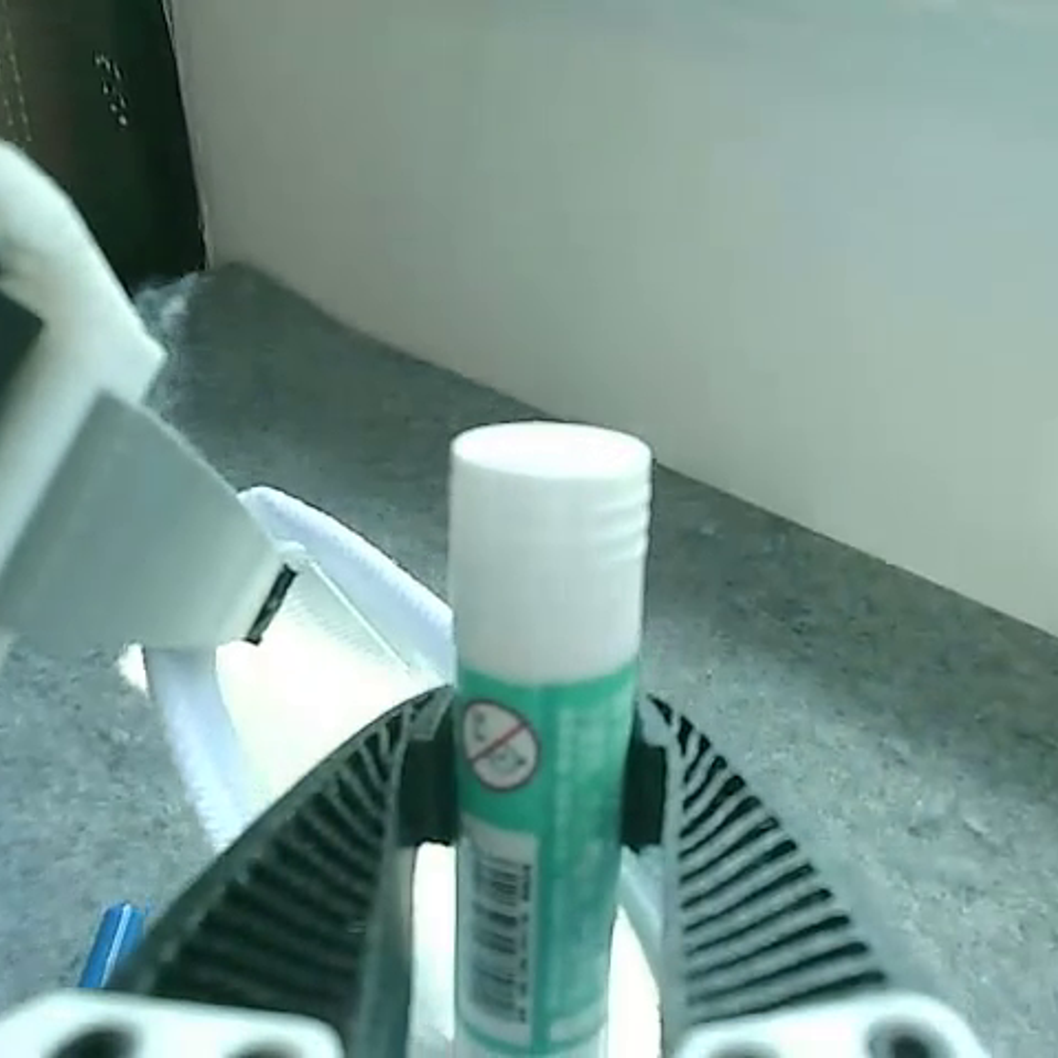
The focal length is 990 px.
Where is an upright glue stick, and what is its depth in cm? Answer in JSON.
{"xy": [549, 571], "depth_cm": 10.5}
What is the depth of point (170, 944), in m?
0.081
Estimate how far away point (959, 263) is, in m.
0.394
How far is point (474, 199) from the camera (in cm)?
53.2
